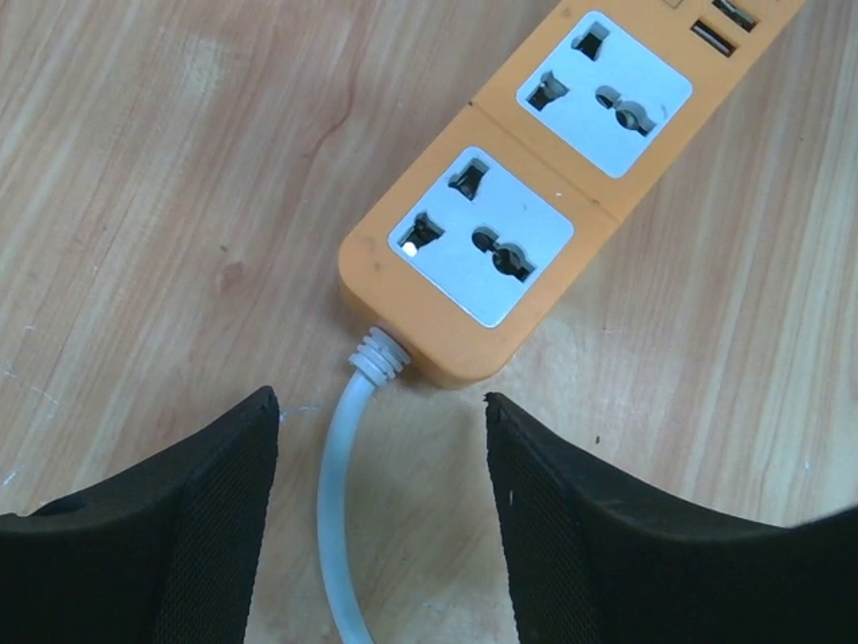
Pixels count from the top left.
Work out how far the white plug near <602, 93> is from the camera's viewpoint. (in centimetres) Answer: Roughly 14.9 cm from the viewpoint.
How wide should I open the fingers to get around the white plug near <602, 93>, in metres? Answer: 0.034 m or so.
